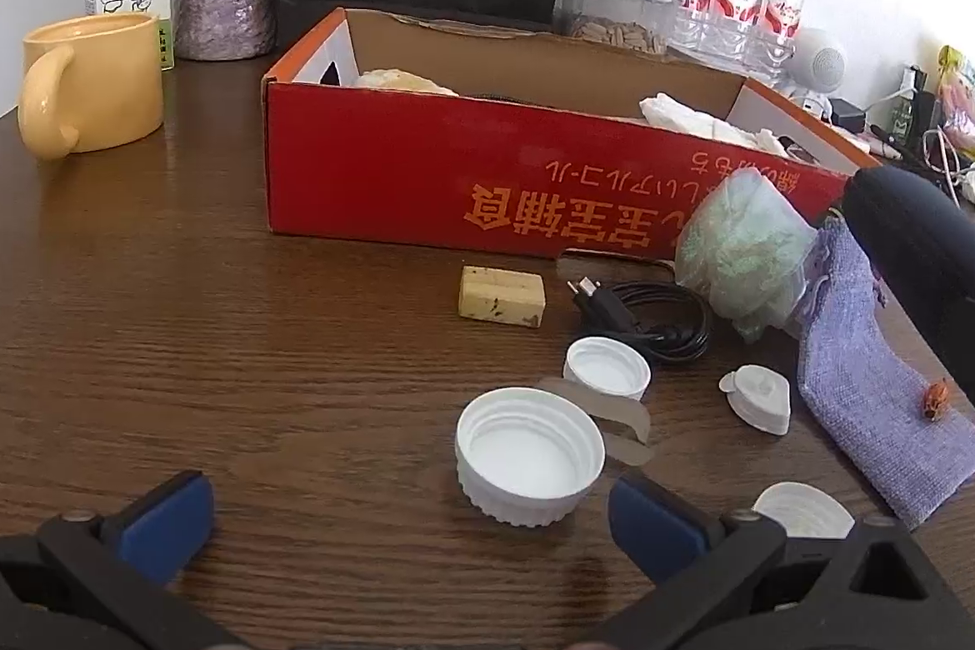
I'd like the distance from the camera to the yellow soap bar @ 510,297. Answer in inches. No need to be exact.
9 inches
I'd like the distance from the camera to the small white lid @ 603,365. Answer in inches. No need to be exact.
8 inches
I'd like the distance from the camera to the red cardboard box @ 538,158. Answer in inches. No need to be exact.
10 inches
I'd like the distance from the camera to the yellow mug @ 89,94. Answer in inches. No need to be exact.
13 inches
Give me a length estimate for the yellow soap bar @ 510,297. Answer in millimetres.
31 millimetres
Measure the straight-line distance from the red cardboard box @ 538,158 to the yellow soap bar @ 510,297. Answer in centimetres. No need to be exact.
6 centimetres
